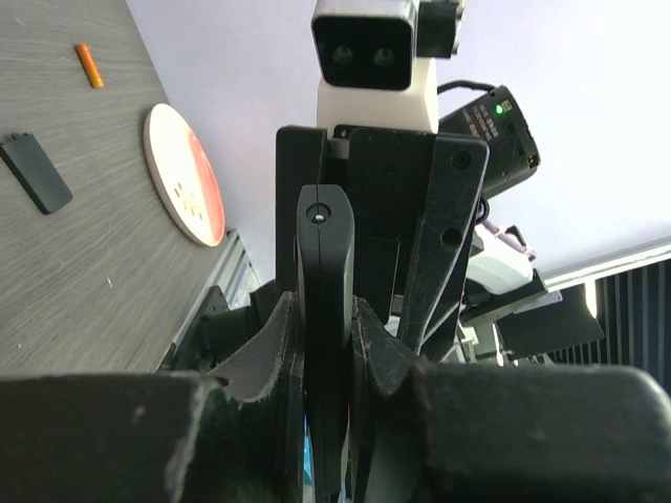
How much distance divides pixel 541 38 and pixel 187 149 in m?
0.595

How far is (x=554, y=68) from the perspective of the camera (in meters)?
0.684

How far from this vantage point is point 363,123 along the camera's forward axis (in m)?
0.197

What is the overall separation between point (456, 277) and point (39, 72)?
38.9cm

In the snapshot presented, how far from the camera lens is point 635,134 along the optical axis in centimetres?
73.5

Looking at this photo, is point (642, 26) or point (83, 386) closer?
point (83, 386)

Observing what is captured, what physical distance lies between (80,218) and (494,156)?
1.082 feet

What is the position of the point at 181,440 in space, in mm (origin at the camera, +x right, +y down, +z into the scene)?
(-12, 14, 31)

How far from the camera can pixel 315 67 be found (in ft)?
2.198

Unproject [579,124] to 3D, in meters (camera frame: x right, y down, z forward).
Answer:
(0.432, -0.230, 0.724)

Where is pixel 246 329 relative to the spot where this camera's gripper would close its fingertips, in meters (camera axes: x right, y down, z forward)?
(-0.100, 0.069, 0.325)

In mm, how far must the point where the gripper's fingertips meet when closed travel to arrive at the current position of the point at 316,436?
52

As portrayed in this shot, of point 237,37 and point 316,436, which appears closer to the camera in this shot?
point 316,436

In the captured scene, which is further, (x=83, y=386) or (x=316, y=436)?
(x=316, y=436)

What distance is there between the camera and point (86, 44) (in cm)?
44.1

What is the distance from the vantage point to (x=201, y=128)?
69.4 centimetres

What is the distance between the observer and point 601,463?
30 millimetres

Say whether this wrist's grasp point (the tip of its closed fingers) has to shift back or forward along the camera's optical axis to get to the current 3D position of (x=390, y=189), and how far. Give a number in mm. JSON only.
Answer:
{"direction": "forward", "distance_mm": 39}

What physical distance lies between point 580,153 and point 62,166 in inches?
31.32

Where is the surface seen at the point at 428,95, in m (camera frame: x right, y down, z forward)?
(0.042, -0.073, 0.189)

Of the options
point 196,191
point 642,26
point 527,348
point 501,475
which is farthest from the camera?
point 527,348

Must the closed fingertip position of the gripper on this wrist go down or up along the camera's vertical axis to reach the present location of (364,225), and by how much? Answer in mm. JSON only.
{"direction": "up", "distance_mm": 31}

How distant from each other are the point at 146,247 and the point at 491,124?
36.4cm

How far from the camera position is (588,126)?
28.56 inches

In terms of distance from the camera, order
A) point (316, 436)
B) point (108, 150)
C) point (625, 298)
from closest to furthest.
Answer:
point (316, 436)
point (108, 150)
point (625, 298)

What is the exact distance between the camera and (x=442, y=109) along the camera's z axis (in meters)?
0.706

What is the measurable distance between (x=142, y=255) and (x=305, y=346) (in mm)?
388
